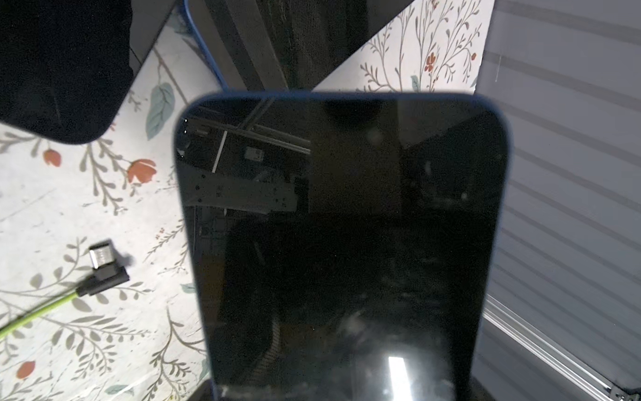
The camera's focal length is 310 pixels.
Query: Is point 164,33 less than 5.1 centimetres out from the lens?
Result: no
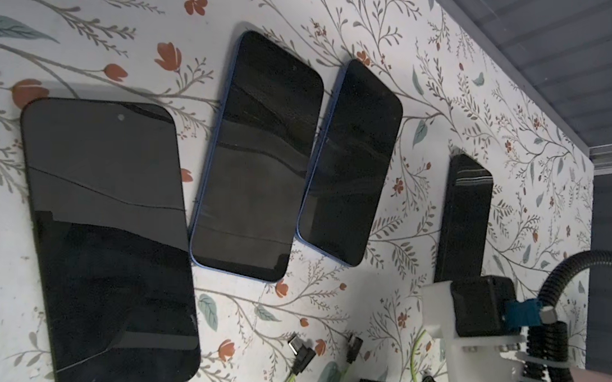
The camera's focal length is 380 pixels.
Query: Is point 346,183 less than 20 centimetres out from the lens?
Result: no
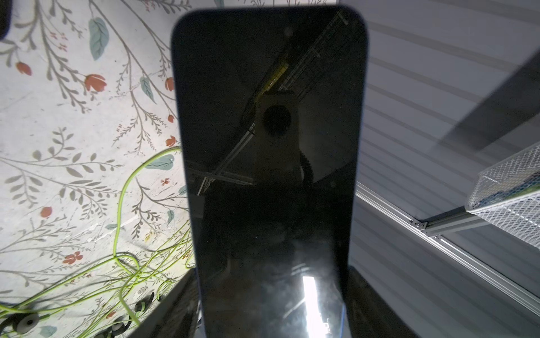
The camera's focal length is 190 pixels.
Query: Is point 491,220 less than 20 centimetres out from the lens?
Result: no
